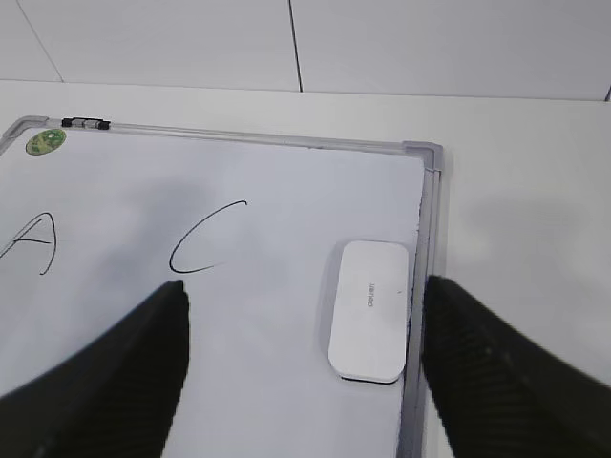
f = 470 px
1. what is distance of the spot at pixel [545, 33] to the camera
21.5 inches
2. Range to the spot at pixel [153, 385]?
3.8 inches
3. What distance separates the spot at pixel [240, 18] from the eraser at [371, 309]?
16.7 inches
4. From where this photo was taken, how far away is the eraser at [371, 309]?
16.3 inches
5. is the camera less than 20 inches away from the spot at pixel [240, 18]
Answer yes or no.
no
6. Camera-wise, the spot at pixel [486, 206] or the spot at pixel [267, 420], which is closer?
the spot at pixel [267, 420]
